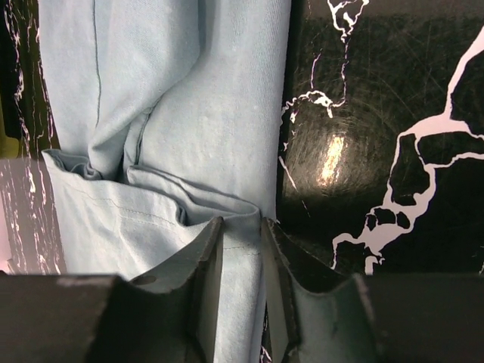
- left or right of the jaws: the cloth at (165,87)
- Left.
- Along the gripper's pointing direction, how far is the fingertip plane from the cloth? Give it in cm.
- 7.4cm.
